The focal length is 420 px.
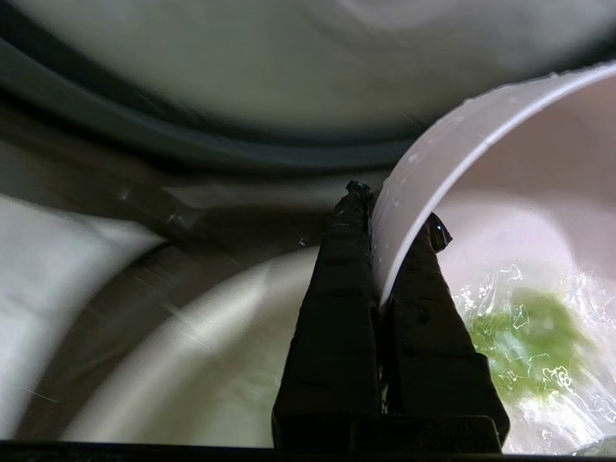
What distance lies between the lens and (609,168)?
5.62 inches

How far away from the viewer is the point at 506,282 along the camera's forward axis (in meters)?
0.167

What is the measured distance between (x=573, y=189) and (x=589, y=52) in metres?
0.254

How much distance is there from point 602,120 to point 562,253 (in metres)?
0.056

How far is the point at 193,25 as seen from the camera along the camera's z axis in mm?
250

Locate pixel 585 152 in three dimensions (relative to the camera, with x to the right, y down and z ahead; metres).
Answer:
(0.098, -0.028, 0.141)

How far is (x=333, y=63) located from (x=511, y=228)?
0.531ft

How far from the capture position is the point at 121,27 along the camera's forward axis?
0.799ft

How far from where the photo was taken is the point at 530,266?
165mm

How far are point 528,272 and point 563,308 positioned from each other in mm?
20

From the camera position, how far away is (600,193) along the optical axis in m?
0.150

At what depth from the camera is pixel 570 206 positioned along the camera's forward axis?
0.511 ft

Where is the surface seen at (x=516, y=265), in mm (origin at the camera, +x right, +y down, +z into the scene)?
(86, 14, 165)

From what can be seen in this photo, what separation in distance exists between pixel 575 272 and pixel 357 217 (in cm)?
10.6

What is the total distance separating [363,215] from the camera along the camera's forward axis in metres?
0.125

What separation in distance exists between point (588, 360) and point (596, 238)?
0.049m

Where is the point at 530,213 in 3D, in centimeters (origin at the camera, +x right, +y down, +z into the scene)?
(8.8, -0.7, 16.0)

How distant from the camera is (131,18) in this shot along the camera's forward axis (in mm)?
242
